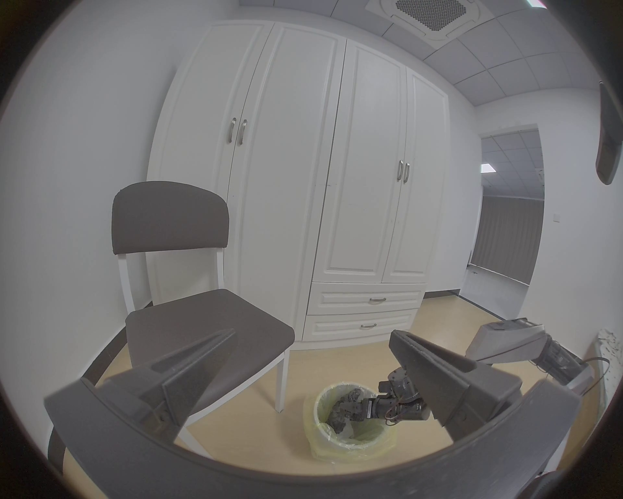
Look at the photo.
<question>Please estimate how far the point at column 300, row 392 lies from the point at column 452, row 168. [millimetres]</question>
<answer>2478</answer>
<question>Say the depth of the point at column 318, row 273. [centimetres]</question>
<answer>78.2</answer>
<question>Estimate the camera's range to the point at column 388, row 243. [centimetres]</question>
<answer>83.5</answer>
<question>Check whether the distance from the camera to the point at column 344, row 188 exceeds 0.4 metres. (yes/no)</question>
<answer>yes</answer>
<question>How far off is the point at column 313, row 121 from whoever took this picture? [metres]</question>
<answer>0.614</answer>
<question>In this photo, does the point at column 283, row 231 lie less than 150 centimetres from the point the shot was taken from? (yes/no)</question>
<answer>yes</answer>
